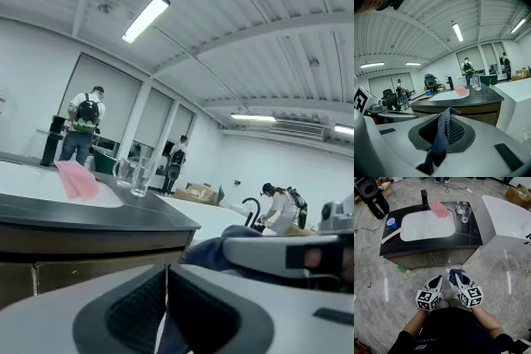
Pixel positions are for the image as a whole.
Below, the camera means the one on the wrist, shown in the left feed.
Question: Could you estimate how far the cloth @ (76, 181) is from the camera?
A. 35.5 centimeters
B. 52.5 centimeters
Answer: B

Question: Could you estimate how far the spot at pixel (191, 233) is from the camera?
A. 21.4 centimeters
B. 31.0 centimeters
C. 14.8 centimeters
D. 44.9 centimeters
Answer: D

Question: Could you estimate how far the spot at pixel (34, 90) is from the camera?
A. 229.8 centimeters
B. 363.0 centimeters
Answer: A

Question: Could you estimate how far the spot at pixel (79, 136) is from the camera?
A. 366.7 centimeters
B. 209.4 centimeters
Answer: B

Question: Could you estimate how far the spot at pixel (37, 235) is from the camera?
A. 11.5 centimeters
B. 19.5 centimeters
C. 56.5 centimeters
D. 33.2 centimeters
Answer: B

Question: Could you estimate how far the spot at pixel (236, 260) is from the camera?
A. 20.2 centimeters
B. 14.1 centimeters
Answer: B

